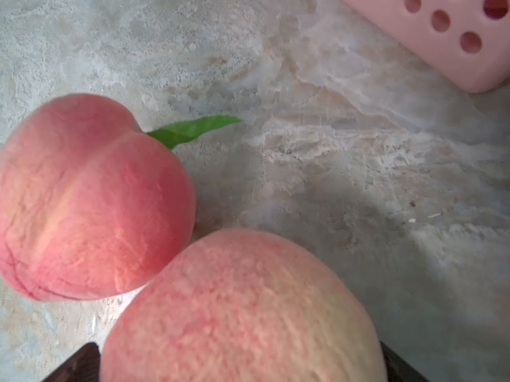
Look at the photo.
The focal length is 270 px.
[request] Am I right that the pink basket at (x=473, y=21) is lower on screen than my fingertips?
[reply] No.
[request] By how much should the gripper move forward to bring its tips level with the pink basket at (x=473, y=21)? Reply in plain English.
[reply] Roughly 5.5 centimetres ahead of the tips.
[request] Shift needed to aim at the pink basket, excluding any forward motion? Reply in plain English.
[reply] Roughly 9.1 centimetres to the right and 10.1 centimetres up.
